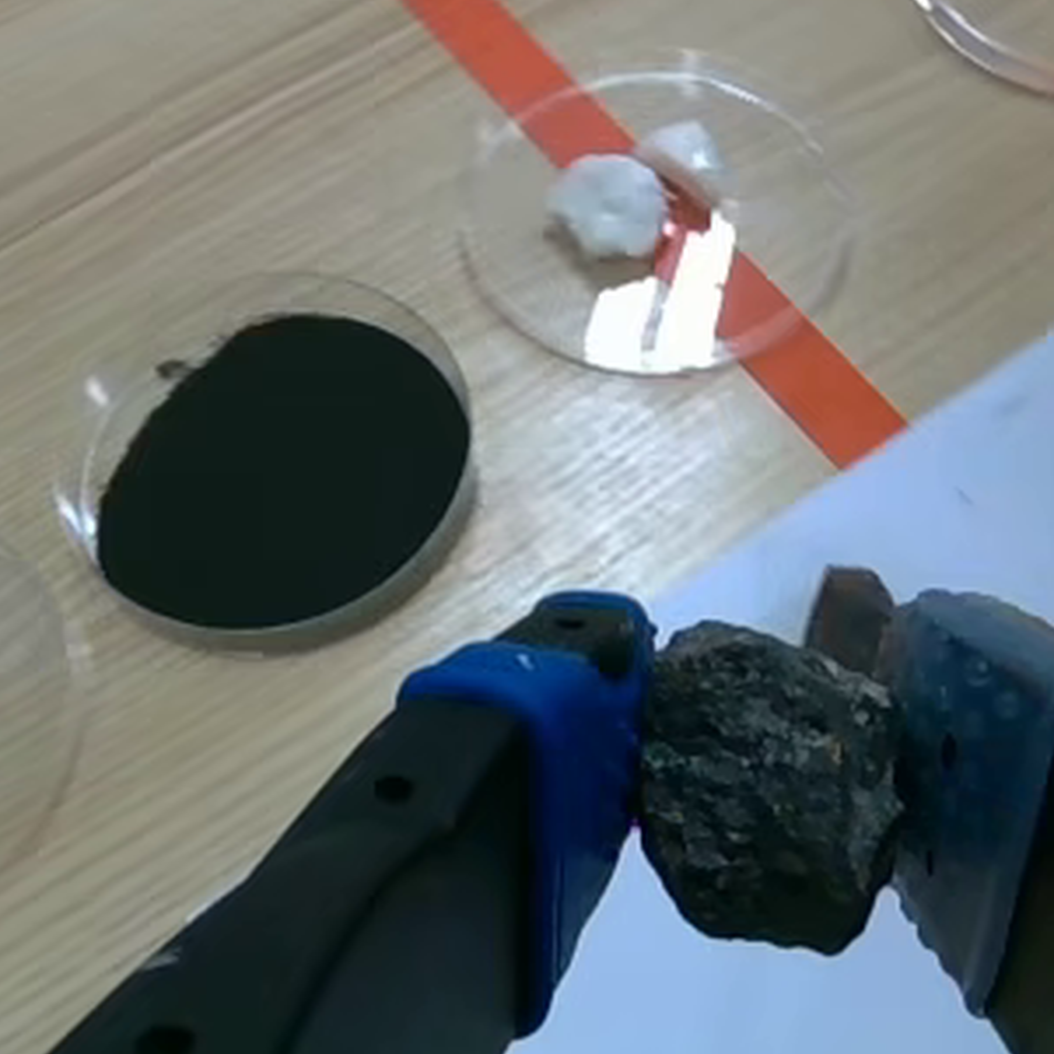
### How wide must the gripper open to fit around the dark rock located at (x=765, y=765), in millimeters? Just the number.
25

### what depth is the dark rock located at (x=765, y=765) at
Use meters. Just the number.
0.130

